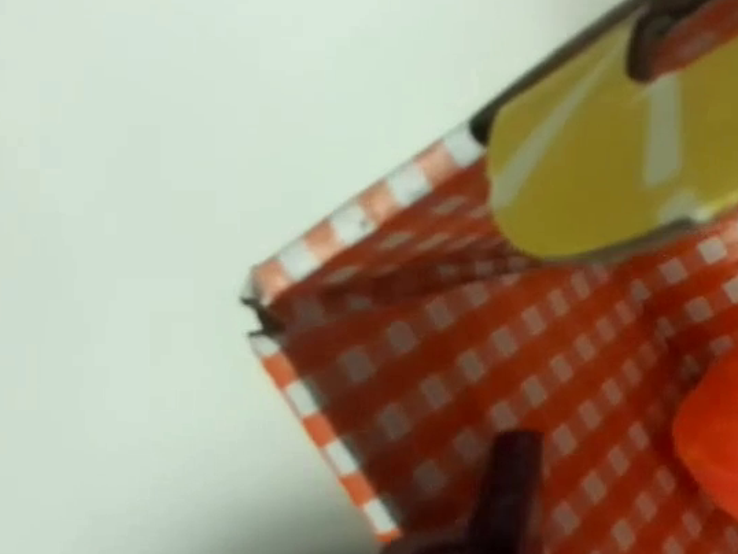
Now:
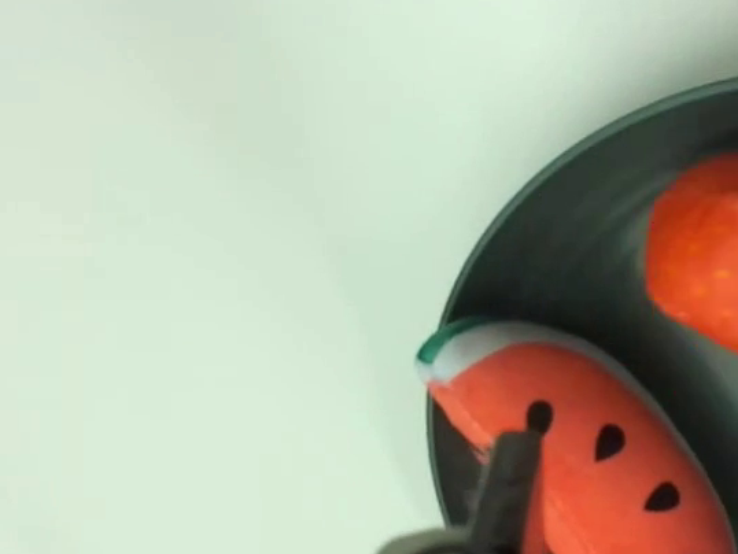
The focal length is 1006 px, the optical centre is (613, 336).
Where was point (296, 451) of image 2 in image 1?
out of view
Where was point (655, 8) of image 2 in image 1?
[231, 474]
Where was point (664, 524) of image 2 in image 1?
out of view
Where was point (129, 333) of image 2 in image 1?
out of view
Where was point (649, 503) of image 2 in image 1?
out of view
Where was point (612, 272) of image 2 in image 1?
out of view
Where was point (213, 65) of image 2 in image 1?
out of view
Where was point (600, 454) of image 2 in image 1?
out of view
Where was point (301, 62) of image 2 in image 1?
out of view
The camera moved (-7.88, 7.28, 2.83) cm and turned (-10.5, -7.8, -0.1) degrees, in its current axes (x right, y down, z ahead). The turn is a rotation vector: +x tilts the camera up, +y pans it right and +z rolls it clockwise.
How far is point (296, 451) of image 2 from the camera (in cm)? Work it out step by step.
Same point in image 1: out of view, so can't triangulate
Estimated depth ≈ 39.6 cm
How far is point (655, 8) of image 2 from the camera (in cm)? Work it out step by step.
Same point in image 1: (231, 474)
Lens distortion: small
With the camera's turn undone = (231, 474) rotated by (10.5, 7.8, 0.1) degrees = (383, 286)
Disparity in y = 286 − 8 = 278 px
Pixels from centre = 286 − 336 = -50 px
Depth = (focal length × move down − pixels from centre × move ahead) ÷ disparity = (1006 × 7.28 − (-50) × 2.83) ÷ 278 = (7323.68 − (-141.5)) ÷ 278 = 7465.18 ÷ 278 = 26.9 cm
